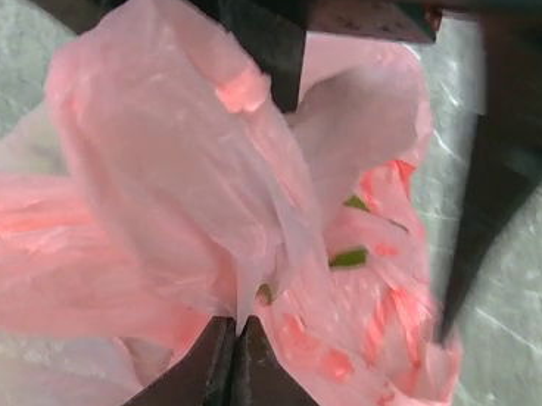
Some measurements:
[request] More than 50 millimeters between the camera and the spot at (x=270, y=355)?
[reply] yep
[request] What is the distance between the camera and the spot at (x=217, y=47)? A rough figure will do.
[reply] 133 millimeters
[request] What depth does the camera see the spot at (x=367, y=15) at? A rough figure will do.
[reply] 149 millimeters
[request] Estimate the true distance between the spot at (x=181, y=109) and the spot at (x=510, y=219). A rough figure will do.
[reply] 75 millimeters
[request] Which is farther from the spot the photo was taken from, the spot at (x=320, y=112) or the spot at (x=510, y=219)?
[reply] the spot at (x=320, y=112)
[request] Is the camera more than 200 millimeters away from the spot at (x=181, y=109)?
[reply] nope
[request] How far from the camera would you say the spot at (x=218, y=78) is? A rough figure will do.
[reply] 136 millimeters
